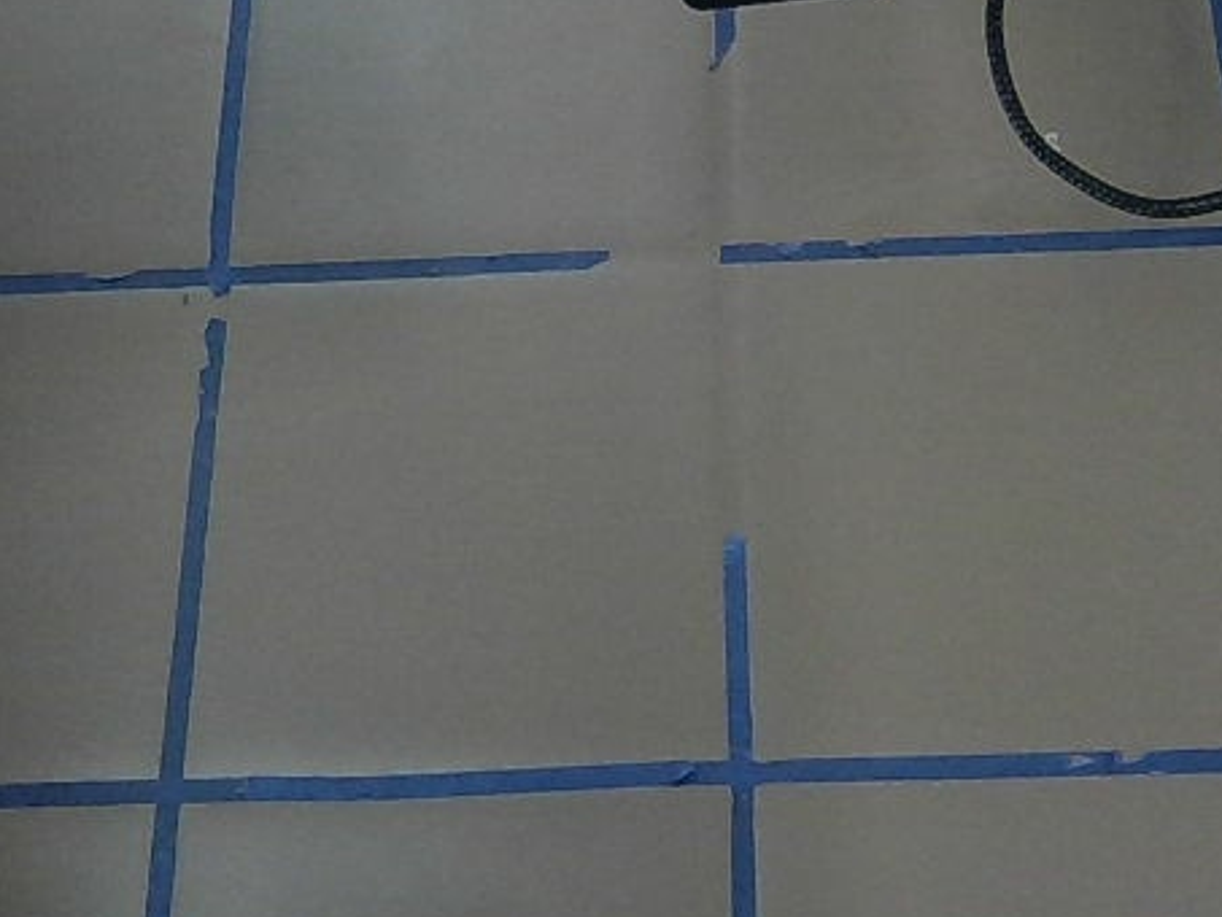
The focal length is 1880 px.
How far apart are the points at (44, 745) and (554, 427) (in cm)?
25.6
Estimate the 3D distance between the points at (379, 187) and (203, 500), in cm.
17.0
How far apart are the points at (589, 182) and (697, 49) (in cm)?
8.9
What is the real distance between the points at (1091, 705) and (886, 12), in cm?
35.2
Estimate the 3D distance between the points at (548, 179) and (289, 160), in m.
0.127
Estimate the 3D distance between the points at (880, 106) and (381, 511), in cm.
30.4
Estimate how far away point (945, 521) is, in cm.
82.7
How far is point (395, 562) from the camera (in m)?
0.830
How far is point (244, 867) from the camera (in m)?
0.778
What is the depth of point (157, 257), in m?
0.900
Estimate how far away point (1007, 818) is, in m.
0.769
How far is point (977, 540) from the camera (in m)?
0.824
